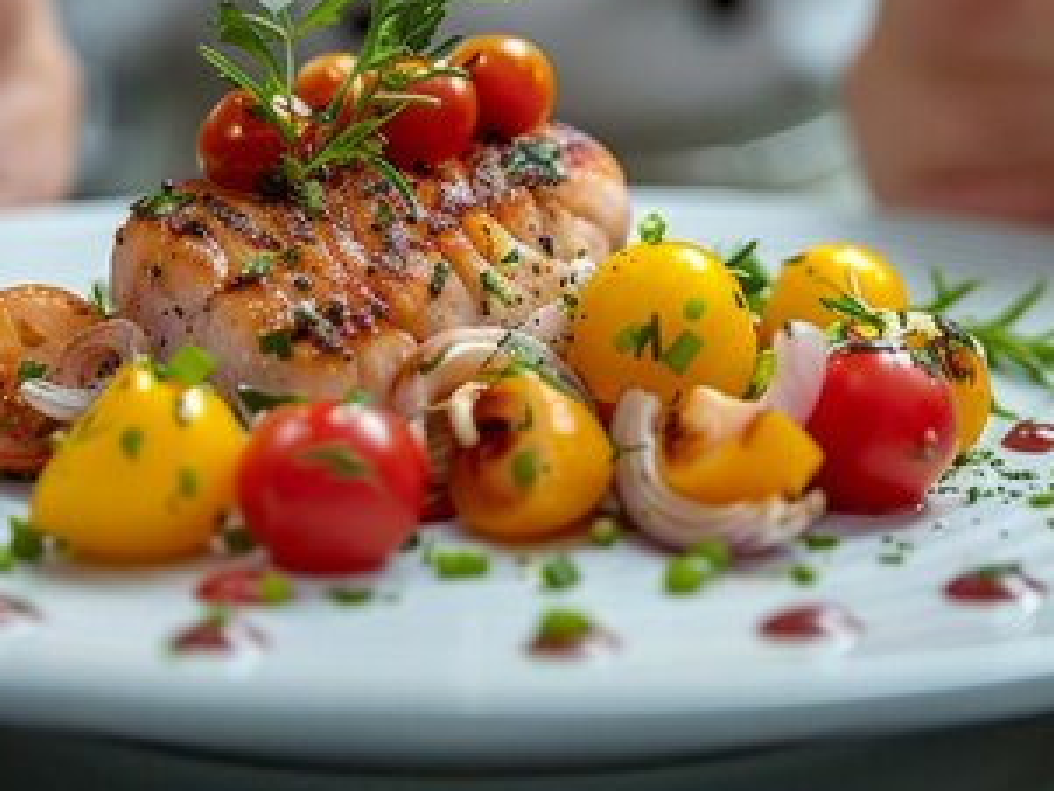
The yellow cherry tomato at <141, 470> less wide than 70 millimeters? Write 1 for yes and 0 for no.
1

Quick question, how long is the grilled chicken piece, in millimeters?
It's about 93 millimeters long.

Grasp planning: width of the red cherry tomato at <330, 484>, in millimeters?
29 millimeters or so.

